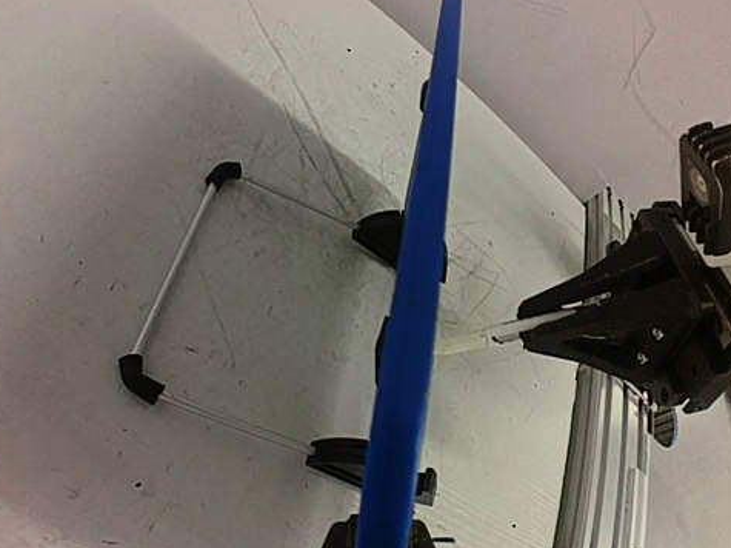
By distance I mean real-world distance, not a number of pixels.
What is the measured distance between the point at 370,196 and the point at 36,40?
26.6 cm

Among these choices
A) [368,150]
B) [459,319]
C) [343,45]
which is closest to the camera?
[459,319]

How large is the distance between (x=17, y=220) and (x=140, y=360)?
3.79 inches

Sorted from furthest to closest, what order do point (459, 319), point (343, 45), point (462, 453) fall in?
point (343, 45), point (459, 319), point (462, 453)

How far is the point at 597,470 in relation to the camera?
37.8 centimetres

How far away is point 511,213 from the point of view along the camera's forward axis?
511 millimetres

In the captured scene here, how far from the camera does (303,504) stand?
24.4 cm

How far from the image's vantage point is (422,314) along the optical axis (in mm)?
64

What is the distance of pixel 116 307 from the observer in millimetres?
236

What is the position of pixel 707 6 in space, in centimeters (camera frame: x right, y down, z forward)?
(39.9, -31.5, 47.0)

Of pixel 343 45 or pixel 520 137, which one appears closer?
pixel 343 45

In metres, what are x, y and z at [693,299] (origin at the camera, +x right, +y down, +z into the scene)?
(0.149, 0.012, 0.207)

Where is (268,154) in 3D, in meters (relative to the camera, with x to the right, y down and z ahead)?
(-0.066, -0.081, 0.348)

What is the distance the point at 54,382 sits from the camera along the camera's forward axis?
0.662ft

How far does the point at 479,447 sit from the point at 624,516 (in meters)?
0.167

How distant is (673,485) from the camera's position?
45.1 centimetres

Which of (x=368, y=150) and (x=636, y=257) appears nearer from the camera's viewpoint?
(x=636, y=257)

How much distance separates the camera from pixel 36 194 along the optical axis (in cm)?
23.5

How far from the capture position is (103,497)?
0.191 metres

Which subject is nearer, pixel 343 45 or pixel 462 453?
pixel 462 453

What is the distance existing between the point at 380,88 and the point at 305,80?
9.2cm

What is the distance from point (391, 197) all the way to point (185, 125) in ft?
0.546

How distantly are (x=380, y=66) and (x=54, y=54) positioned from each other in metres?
0.317
